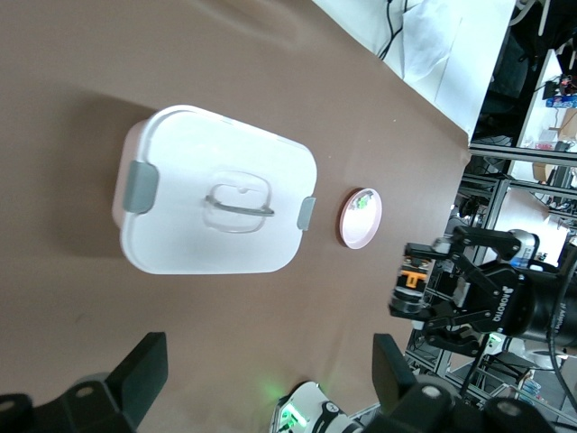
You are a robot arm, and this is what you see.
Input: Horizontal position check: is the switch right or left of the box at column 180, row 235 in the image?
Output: right
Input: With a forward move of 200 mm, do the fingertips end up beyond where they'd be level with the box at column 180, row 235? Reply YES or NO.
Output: NO
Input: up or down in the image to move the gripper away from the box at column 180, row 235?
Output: down
